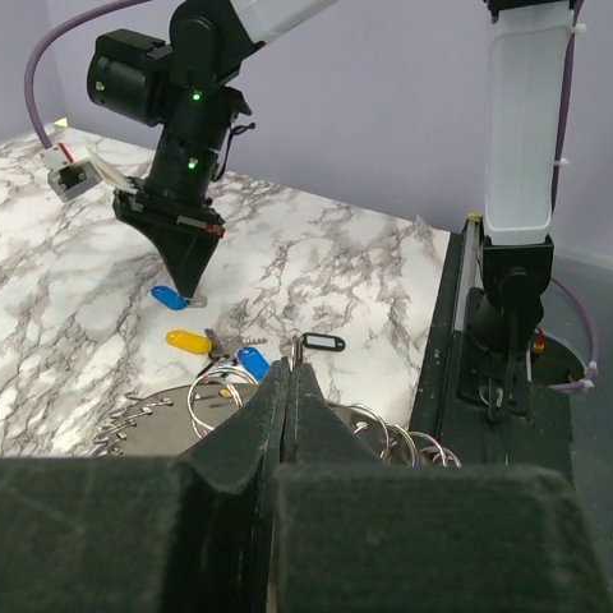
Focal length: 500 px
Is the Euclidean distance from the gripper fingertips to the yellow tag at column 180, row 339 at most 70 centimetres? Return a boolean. true
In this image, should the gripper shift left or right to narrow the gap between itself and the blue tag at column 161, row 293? left
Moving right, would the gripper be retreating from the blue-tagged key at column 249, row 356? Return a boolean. true
